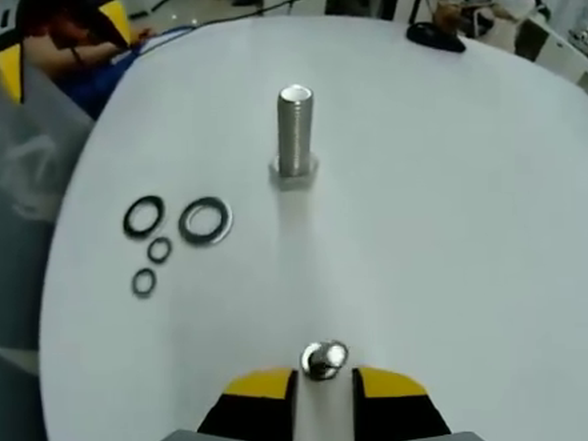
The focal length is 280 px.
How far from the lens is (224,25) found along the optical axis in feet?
1.239

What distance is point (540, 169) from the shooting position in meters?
0.216

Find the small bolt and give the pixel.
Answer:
(326, 356)

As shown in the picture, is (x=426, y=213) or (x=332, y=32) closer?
(x=426, y=213)

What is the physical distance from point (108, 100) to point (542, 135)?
1.828 feet

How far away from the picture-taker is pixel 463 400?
0.372 feet

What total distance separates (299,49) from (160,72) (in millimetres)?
177

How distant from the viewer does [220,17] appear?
97.72 inches

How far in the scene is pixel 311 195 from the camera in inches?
7.37

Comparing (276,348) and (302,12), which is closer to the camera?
(276,348)

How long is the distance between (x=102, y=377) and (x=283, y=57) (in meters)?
0.351

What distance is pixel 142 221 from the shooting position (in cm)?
17.7

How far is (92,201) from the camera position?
7.45 inches

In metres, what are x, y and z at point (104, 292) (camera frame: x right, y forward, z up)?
(-0.125, 0.150, -0.043)

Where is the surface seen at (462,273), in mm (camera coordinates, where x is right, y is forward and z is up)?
(107, 156, -33)

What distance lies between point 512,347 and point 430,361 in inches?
2.58

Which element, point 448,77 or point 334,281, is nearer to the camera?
point 334,281

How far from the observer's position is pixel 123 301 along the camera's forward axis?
0.483 feet
